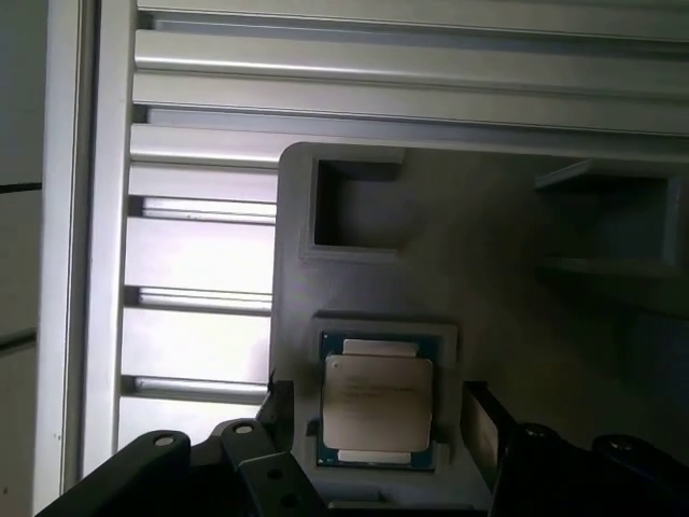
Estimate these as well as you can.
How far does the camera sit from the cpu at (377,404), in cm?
16.5

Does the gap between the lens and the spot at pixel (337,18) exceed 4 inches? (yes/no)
Yes

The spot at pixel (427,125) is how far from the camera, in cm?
18.3

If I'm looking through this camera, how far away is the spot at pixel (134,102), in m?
0.183

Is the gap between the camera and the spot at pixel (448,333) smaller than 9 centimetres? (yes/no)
No

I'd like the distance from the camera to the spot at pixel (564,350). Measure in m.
0.179

